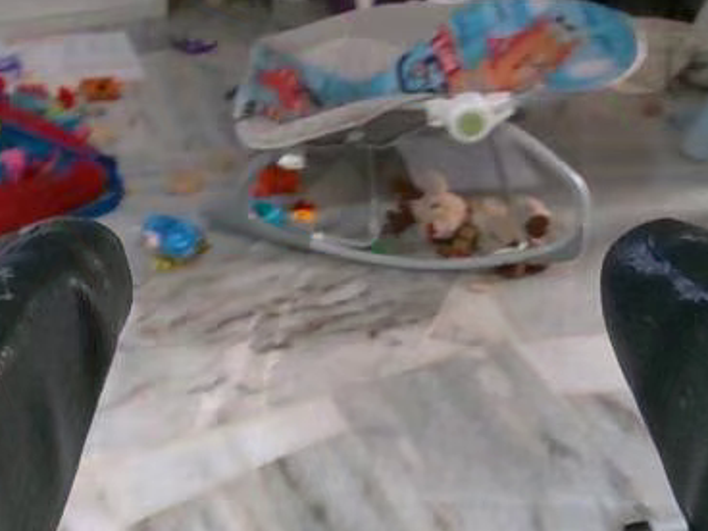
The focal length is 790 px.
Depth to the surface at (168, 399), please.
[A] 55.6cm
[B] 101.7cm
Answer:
B
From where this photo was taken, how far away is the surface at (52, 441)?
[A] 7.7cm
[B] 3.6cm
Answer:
A
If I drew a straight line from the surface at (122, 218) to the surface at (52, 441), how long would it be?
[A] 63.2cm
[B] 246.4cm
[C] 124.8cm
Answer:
C
